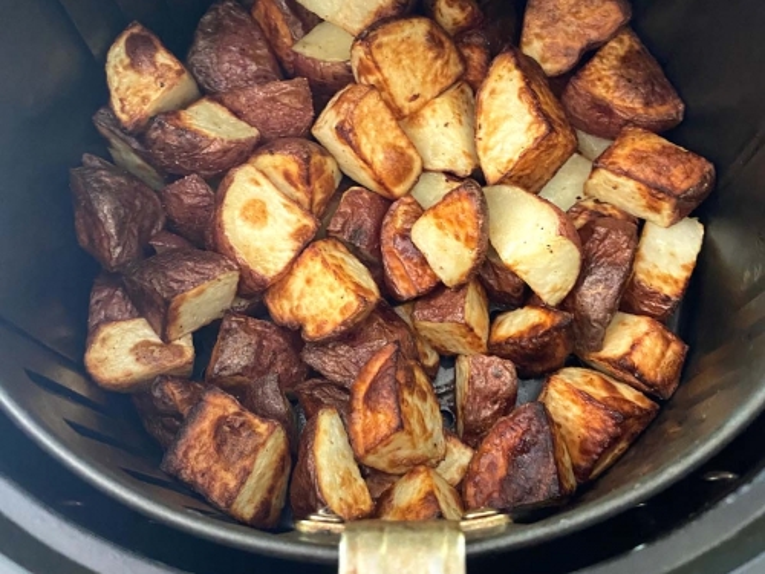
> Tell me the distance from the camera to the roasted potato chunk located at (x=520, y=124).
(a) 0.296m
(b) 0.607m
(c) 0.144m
(a) 0.296m
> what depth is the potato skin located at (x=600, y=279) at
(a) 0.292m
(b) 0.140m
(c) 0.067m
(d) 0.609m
(a) 0.292m
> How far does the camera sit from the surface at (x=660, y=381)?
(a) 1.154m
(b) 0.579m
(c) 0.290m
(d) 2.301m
(c) 0.290m
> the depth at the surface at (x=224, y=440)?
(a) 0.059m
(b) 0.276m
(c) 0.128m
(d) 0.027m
(b) 0.276m
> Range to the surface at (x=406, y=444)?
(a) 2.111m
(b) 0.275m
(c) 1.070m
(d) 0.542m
(b) 0.275m
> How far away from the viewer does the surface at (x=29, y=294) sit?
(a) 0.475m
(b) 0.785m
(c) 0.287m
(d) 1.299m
(c) 0.287m
